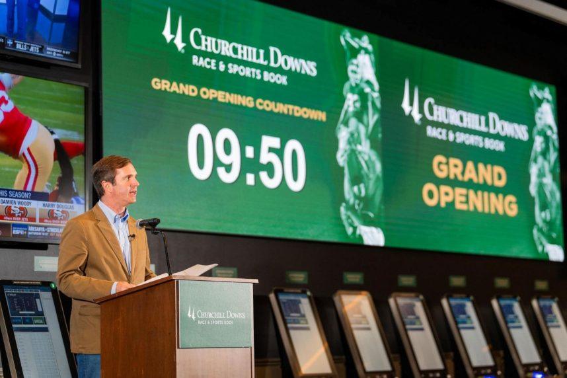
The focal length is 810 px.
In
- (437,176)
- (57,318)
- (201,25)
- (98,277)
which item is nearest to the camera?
(98,277)

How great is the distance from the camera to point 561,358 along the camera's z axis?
23.6ft

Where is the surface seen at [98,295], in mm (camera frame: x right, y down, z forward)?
(-797, 458, 3504)

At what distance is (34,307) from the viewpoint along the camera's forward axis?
438 centimetres

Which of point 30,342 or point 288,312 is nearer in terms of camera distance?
point 30,342

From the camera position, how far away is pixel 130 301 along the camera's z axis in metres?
3.23

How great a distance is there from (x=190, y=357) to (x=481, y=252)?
460cm

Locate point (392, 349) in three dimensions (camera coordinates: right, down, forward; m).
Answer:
(0.86, 1.27, 6.42)

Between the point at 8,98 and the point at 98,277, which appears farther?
the point at 8,98

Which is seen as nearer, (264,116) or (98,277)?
(98,277)

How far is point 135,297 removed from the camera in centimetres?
321

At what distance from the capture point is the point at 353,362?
5895 millimetres

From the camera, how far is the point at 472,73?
741 centimetres

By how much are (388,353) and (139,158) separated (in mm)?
2411

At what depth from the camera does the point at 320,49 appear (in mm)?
6266

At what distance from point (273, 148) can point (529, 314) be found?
3.19 metres

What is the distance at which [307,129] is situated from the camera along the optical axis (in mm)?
6039

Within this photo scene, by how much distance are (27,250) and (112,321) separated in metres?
1.54

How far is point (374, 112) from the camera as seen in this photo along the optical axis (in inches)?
257

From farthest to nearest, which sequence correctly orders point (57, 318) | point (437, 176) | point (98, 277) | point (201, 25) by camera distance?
1. point (437, 176)
2. point (201, 25)
3. point (57, 318)
4. point (98, 277)

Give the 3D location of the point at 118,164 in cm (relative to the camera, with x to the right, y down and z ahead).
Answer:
(-79, -12, 388)

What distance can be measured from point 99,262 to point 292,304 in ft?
7.27

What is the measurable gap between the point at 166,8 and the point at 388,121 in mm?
2124
